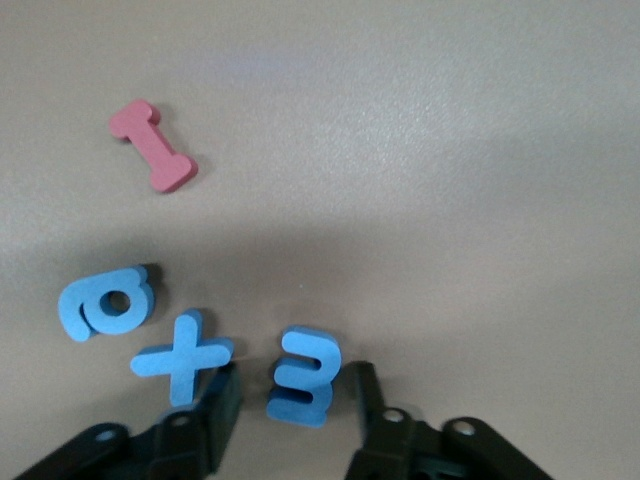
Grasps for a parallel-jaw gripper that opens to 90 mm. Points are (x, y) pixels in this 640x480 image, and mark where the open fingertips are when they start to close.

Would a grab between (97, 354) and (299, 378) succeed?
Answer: No

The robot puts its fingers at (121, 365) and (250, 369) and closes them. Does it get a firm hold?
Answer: Yes

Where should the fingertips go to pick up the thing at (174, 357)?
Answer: [[147, 413], [244, 311]]

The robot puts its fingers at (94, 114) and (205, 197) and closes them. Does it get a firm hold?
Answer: Yes

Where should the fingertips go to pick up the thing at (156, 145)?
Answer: [[70, 75], [241, 215]]

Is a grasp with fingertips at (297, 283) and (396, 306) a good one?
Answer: No

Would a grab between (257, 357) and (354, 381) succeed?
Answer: Yes

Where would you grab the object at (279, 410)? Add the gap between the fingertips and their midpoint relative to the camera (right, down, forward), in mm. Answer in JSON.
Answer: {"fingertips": [[227, 399], [380, 345]], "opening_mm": 65, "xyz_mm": [-8, 52, 154]}

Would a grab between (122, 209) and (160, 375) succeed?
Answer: No

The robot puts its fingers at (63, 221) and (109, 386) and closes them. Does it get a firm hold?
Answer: Yes

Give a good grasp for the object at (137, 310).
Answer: [[63, 337], [155, 255]]

